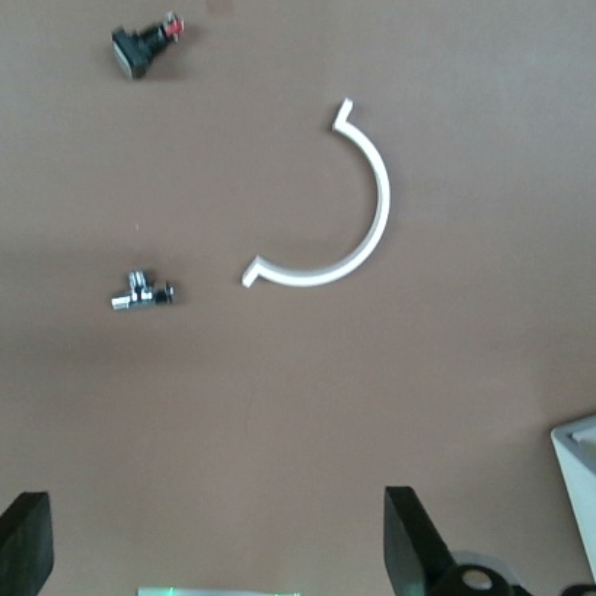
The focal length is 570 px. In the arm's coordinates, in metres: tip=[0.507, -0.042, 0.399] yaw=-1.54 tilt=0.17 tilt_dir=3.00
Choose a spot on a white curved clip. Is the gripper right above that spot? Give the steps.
White curved clip: at (260, 268)
Where the gripper would land: (258, 245)
Gap right in the picture ~ 0.001 m
Gap up in the picture ~ -0.020 m
Picture right, in the arm's axes = (cos(yaw), sin(yaw)) = (cos(-1.54), sin(-1.54)) = (0.031, -1.000)
Picture up, in the arm's axes = (-sin(yaw), cos(yaw)) = (1.000, 0.031)
Move = gap right * picture right + gap up * picture up = 0.001 * (0.031, -1.000) + (-0.020) * (1.000, 0.031) = (-0.020, -0.002) m
Target = tip + move = (0.507, -0.042) + (-0.020, -0.002) = (0.487, -0.044) m
Length of the move = sqrt((-0.020)**2 + (-0.002)**2) = 0.02010 m
Lined up (within 0.02 m)? 0.02010 >= 0.02, so no
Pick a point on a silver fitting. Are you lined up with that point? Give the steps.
Silver fitting: at (143, 293)
Where the gripper would land: (258, 245)
Gap right in the picture ~ -0.113 m
Gap up in the picture ~ -0.044 m
Picture right, in the arm's axes = (cos(yaw), sin(yaw)) = (cos(-1.54), sin(-1.54)) = (0.031, -1.000)
Picture up, in the arm's axes = (-sin(yaw), cos(yaw)) = (1.000, 0.031)
Move = gap right * picture right + gap up * picture up = -0.113 * (0.031, -1.000) + (-0.044) * (1.000, 0.031) = (-0.048, 0.112) m
Target = tip + move = (0.507, -0.042) + (-0.048, 0.112) = (0.459, 0.070) m
Length of the move = sqrt((-0.048)**2 + 0.112**2) = 0.122 m
Lined up (within 0.02 m)? 0.122 >= 0.02, so no
